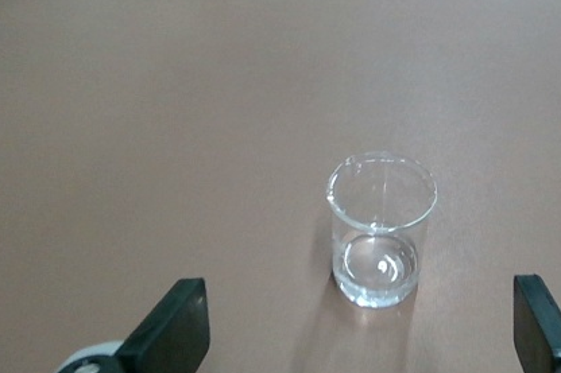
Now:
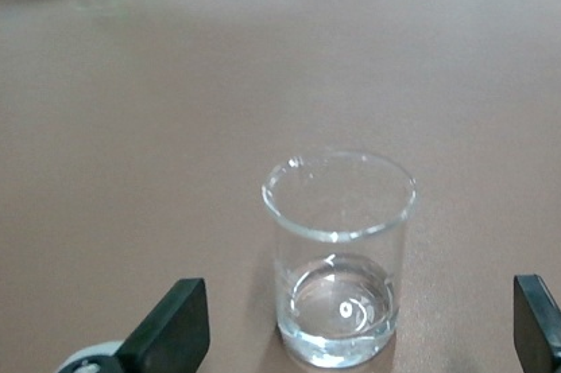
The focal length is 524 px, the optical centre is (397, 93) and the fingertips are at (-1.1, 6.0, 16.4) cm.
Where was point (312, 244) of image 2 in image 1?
[358, 229]
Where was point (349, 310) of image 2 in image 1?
[385, 266]
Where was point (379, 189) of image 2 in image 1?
[412, 189]
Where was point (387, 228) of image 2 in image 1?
[415, 224]
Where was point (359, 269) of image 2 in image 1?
[393, 237]
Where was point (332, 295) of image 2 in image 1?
[372, 253]
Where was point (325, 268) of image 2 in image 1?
[367, 235]
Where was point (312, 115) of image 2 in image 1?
[358, 87]
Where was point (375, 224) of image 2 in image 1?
[406, 221]
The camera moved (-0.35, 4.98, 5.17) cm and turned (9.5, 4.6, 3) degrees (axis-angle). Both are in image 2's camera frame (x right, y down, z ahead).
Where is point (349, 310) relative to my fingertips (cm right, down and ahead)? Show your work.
In image 1: (385, 266)
Lens distortion: small
Corrected for the turn = (385, 266) rotated by (-9.5, -4.6, -3) degrees = (352, 372)
Shift in y = 372 - 310 = 62 px
Pixels from centre = 372 - 93 = 279 px
Depth = (focal length * move down - pixels from centre * move ahead) / shift = (524 * 4.98 - 279 * 5.17) / 62 = (2609.52 - 1442.43) / 62 = 1167.09 / 62 = 18.8 cm
Right of the camera = (x - centre x) * depth / focal length = (349 - 397) * 18.8 / 524 = -1.7 cm
Down from the camera = (y - centre y) * depth / focal length = (310 - 93) * 18.8 / 524 = 7.8 cm
From the fingertips = (right, down, depth) - fingertips = (-1.7, 7.8, 18.8) - (-1.1, 6.0, 16.4) = (-0.6, 1.8, 2.4) cm
Is that point where the fingertips would close? no
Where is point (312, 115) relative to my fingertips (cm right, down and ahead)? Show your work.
In image 1: (358, 87)
Lens distortion: small
Corrected for the turn = (358, 87) rotated by (-9.5, -4.6, -3) degrees = (317, 178)
Shift in y = 178 - 115 = 63 px
Pixels from centre = 178 - 93 = 85 px
Depth = (focal length * move down - pixels from centre * move ahead) / shift = (524 * 4.98 - 85 * 5.17) / 63 = (2609.52 - 439.45) / 63 = 2170.07 / 63 = 34.4 cm
Right of the camera = (x - centre x) * depth / focal length = (312 - 397) * 34.4 / 524 = -5.6 cm
Down from the camera = (y - centre y) * depth / focal length = (115 - 93) * 34.4 / 524 = 1.4 cm
From the fingertips = (right, down, depth) - fingertips = (-5.6, 1.4, 34.4) - (-1.1, 6.0, 16.4) = (-4.5, -4.6, 18.0) cm
Is that point where the fingertips would close? no
